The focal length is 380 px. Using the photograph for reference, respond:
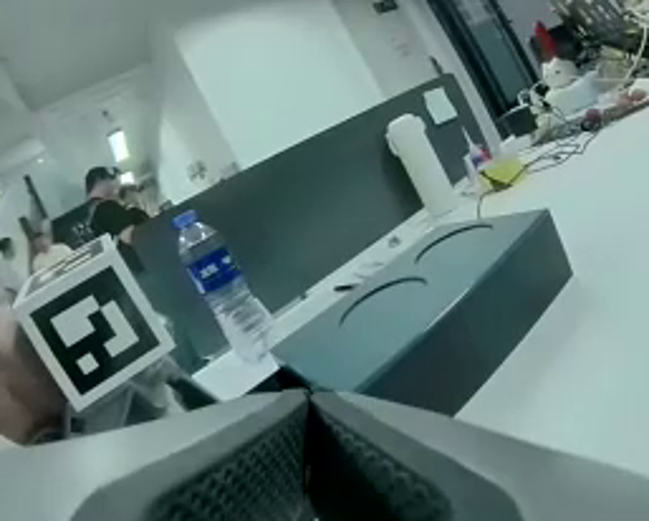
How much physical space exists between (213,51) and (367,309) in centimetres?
277.4

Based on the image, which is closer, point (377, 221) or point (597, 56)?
point (377, 221)

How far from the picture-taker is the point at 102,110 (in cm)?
325.9

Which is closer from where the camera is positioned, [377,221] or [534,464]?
[534,464]

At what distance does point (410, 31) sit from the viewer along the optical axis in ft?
10.899

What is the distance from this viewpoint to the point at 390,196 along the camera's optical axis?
75.7 centimetres

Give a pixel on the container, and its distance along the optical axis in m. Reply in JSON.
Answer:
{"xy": [430, 302], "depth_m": 0.283}

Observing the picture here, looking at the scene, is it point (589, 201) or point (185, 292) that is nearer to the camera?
point (589, 201)

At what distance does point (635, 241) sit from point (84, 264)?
0.435 meters

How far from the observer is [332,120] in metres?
2.868

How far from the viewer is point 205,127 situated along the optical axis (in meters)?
2.694

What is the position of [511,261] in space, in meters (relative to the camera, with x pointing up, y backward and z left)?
(-0.004, -0.284, -0.146)

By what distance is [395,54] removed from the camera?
3.225 metres

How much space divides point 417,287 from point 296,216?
1.246 feet

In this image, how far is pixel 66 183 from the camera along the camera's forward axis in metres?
3.154

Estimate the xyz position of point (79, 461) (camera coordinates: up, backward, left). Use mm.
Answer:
(-42, -66, 49)

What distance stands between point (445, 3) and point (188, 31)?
2636mm

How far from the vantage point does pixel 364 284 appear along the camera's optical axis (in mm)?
389
